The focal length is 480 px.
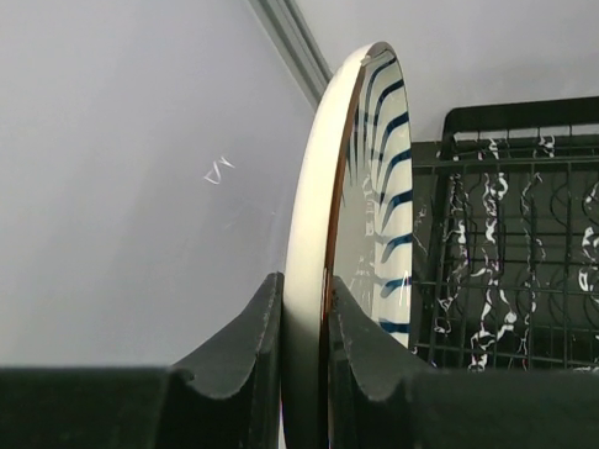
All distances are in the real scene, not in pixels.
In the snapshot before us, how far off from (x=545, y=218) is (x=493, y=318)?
136mm

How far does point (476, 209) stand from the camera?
593mm

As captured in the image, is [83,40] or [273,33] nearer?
[83,40]

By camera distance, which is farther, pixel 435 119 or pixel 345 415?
pixel 435 119

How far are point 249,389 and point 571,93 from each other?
1.892 feet

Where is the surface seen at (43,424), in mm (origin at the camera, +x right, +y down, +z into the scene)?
(-17, 13, 32)

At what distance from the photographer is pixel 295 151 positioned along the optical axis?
54.3cm

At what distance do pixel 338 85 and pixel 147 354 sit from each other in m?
0.280

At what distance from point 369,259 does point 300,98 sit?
13.43 inches

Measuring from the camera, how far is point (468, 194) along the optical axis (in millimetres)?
606

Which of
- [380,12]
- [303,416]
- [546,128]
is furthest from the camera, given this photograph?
[546,128]

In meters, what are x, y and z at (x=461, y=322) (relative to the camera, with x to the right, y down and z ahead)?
(0.186, 0.112, 0.544)

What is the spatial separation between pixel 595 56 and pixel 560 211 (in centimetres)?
17.7

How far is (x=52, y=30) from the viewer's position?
0.280 metres

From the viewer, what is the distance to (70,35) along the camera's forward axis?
291 mm

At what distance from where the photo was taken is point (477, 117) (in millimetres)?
588

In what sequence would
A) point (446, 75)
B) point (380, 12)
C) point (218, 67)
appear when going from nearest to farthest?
point (218, 67)
point (380, 12)
point (446, 75)

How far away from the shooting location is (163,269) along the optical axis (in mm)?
365

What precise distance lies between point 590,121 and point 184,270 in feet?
1.605

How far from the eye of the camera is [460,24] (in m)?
0.465

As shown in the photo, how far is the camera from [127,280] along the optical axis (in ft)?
1.102

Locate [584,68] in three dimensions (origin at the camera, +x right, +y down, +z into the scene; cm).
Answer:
(29.5, -16.1, 48.2)

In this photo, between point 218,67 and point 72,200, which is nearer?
point 72,200
